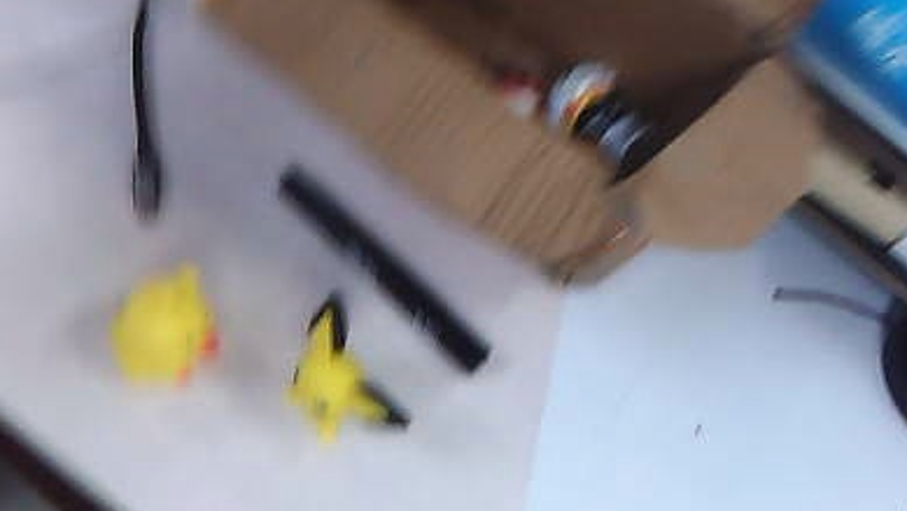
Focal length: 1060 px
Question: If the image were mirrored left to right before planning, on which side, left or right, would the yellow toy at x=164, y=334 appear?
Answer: right

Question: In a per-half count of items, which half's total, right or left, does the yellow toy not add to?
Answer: right

